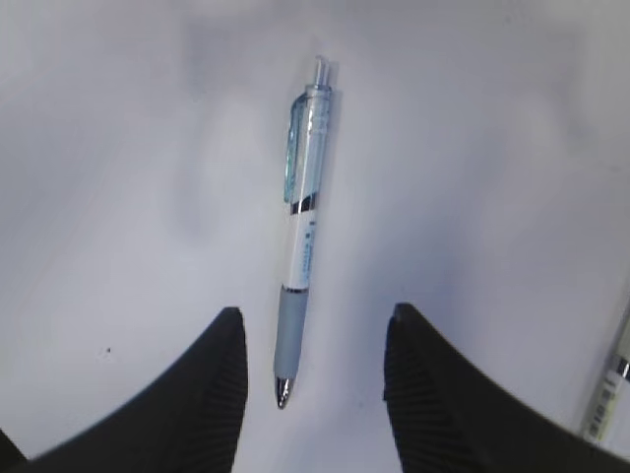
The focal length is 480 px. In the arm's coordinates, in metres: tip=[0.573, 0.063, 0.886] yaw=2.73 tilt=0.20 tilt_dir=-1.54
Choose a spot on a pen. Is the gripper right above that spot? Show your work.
Pen: at (311, 107)
Where the gripper would land: (326, 224)
Gap right in the picture ≈ -0.005 m
Gap up in the picture ≈ 0.050 m
Picture right, in the arm's axes = (cos(yaw), sin(yaw)) = (cos(2.73), sin(2.73)) = (-0.916, 0.400)
Picture up, in the arm's axes = (-sin(yaw), cos(yaw)) = (-0.400, -0.916)
Move = gap right · picture right + gap up · picture up = -0.005 · (-0.916, 0.400) + 0.050 · (-0.400, -0.916) = (-0.015, -0.048) m
New position = tip + move = (0.573, 0.063) + (-0.015, -0.048) = (0.558, 0.015) m
Length of the move = √((-0.015)² + (-0.048)²) = 0.050 m
Lined up (within 0.02 m)? 0.050 ≥ 0.02, so no
